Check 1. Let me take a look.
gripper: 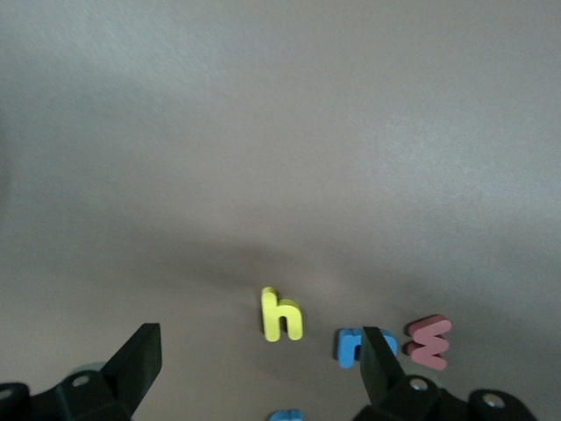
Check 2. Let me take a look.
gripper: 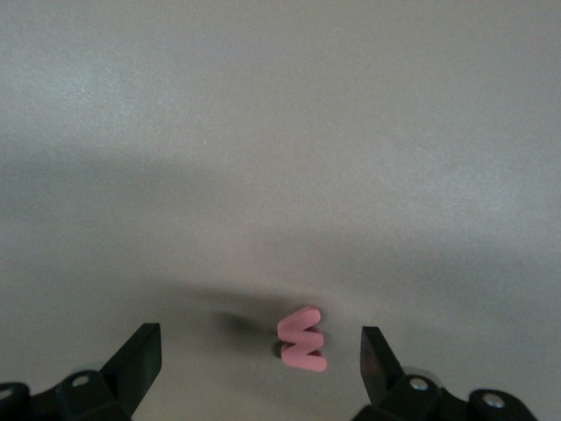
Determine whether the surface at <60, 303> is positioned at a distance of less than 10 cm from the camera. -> no
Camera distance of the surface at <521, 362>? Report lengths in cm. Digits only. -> 19.5
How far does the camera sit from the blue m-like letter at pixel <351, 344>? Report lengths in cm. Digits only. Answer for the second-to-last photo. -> 21.5
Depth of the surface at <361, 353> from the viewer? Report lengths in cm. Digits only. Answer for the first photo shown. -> 14.7
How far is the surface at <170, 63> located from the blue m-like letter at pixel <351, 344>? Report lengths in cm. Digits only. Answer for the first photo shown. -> 19.8
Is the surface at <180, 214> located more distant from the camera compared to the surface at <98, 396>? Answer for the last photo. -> yes
